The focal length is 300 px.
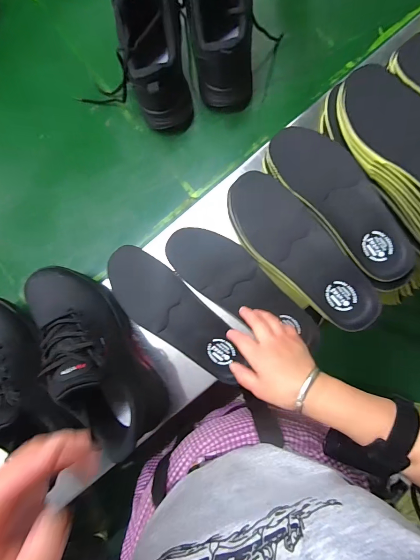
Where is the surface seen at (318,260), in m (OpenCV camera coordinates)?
(0.149, -0.024, 0.417)

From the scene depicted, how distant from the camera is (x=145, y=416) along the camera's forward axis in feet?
1.261

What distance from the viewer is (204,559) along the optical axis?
19.3 centimetres

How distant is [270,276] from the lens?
1.496ft

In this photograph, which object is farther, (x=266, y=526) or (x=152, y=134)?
(x=152, y=134)

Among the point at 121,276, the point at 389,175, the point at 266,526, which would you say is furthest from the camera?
the point at 121,276

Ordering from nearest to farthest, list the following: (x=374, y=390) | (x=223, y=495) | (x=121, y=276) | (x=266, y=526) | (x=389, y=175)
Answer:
(x=266, y=526)
(x=223, y=495)
(x=389, y=175)
(x=121, y=276)
(x=374, y=390)

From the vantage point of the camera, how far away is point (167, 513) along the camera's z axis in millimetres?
274

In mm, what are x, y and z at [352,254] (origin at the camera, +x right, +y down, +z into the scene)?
(191, -33, 410)

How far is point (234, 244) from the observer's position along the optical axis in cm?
47.6

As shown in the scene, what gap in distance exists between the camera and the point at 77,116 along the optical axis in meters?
0.553

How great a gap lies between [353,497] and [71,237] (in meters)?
0.541

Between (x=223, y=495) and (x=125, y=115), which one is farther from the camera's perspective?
(x=125, y=115)

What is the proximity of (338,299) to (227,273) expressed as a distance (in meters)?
0.164

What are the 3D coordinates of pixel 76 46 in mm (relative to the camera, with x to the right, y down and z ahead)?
(-232, -404, 570)

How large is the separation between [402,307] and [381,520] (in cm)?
124.7

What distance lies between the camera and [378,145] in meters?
0.459

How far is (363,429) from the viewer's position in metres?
0.287

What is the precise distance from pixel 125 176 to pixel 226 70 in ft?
0.747

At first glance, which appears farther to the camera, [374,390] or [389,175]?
[374,390]

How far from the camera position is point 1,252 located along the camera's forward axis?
0.540m

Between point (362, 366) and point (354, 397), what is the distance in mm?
1181

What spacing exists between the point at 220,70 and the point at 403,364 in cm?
129.8
